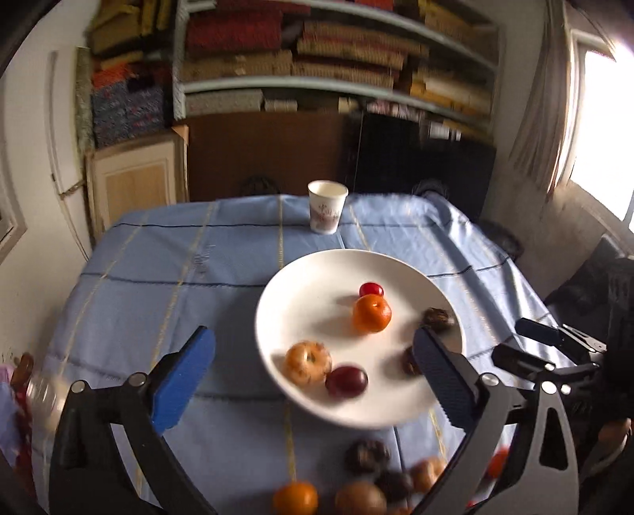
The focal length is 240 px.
(1) i need the depth for the paper cup located at (327, 195)
(Unit: centimetres) Roughly is fine. Just the number.
Solution: 40
(2) i need the depth for the white oval plate located at (309, 299)
(Unit: centimetres) Roughly is fine. Just the number.
Solution: 31
(3) i need the depth for the orange fruit located at (371, 311)
(Unit: centimetres) Roughly is fine. Just the number.
Solution: 27
(4) is the paper cup located at (327, 195) thinner than 4 cm across
Solution: No.
(5) What does the orange fruit located at (371, 311) measure across? (Unit: centimetres) Roughly is fine. Just the number.
Solution: 5
(6) Please, the length of the paper cup located at (327, 195)? (Unit: centimetres) Roughly is fine. Just the number.
Solution: 10
